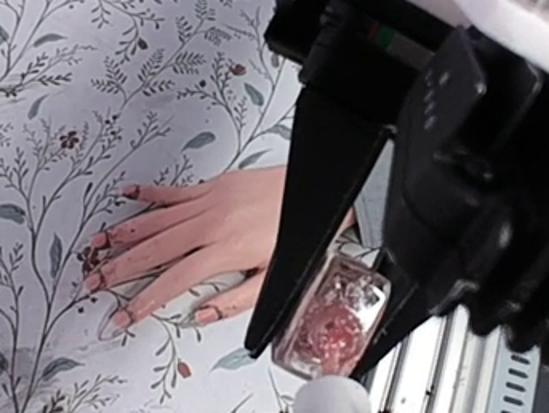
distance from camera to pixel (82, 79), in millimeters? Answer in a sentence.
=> Pixel (82, 79) sits 388 mm from the camera.
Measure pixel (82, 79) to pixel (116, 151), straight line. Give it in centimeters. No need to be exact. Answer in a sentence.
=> Going straight from pixel (82, 79) to pixel (116, 151) covers 7 cm.
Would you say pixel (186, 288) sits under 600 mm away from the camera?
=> Yes.
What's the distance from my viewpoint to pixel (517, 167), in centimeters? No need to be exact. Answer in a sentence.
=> Pixel (517, 167) appears at a camera distance of 5 cm.
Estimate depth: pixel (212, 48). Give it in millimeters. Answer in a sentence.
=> Pixel (212, 48) lies at roughly 427 mm from the camera.
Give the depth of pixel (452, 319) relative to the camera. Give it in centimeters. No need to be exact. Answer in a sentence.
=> Pixel (452, 319) sits 37 cm from the camera.
